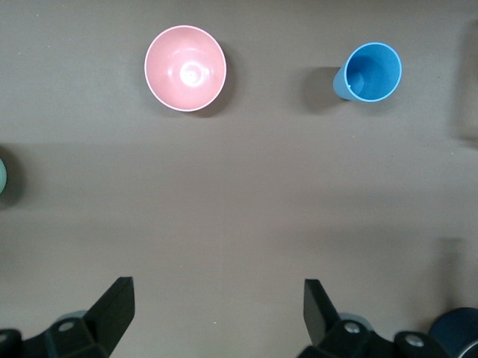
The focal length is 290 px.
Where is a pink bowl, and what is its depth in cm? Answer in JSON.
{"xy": [184, 63], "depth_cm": 51.0}
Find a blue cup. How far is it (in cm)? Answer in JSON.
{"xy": [369, 77], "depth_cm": 49.1}
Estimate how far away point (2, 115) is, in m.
0.550
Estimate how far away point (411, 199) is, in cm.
54.9
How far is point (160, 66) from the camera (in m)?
0.496
